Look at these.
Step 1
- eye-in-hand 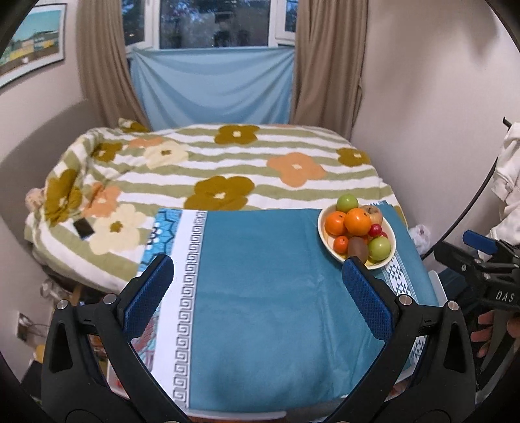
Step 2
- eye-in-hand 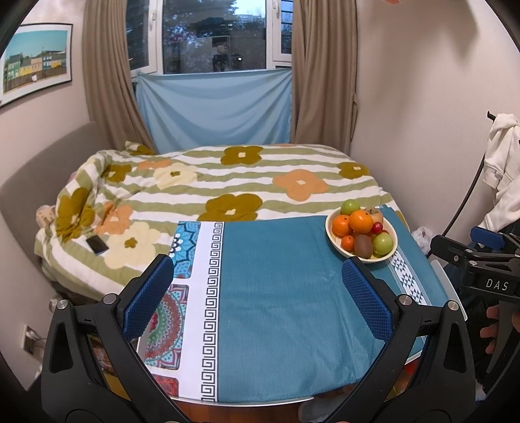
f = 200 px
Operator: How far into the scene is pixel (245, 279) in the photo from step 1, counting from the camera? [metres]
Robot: roughly 0.352 meters
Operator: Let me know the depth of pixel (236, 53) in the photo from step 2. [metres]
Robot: roughly 1.277 meters
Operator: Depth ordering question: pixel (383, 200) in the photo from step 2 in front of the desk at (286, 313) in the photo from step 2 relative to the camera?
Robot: no
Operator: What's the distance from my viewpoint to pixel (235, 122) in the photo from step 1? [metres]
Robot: roughly 1.564 meters
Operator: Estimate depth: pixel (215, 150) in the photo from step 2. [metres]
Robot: roughly 1.348 meters
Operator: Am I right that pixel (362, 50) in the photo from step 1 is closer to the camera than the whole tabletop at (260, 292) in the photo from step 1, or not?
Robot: no
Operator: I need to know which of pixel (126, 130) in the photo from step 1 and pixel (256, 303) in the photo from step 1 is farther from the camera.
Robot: pixel (126, 130) in the photo from step 1
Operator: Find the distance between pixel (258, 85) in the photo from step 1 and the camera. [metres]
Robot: roughly 1.391 meters
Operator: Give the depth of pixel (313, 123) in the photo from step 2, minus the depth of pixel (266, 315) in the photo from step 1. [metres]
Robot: 1.198 meters
